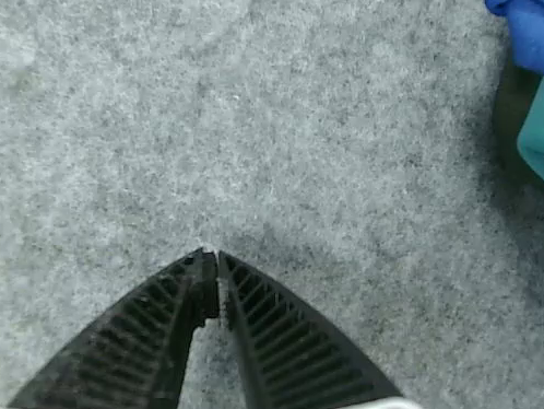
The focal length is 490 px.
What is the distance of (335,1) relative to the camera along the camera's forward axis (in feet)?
0.484

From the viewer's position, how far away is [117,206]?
0.439 ft

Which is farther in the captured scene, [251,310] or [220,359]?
[220,359]

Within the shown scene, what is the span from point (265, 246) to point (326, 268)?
0.018m

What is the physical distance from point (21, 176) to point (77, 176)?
0.014m

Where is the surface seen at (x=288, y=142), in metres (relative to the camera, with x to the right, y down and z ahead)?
(0.005, -0.018, 0.143)

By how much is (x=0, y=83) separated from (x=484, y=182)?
141 mm

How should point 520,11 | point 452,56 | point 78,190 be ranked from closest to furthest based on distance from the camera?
1. point 520,11
2. point 78,190
3. point 452,56

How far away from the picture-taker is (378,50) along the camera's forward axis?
0.489 feet

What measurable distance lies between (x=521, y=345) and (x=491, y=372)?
0.041 ft

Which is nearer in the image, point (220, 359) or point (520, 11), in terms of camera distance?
point (520, 11)

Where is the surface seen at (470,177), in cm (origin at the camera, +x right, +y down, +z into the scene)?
(5.9, -0.8, 15.2)

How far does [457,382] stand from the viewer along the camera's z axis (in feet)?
0.483

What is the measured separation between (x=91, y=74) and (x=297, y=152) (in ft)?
0.201

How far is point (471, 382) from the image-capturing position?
0.148m

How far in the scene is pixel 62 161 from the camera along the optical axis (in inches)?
5.19

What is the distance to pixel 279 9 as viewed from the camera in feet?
0.475

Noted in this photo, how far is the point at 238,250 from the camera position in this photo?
0.139 m

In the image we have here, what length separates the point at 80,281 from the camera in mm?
131

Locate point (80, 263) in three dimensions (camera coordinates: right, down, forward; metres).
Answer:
(-0.051, 0.016, 0.131)

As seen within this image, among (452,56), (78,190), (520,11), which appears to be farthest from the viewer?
(452,56)

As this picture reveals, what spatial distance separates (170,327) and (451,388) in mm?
91

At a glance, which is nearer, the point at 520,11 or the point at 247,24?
the point at 520,11
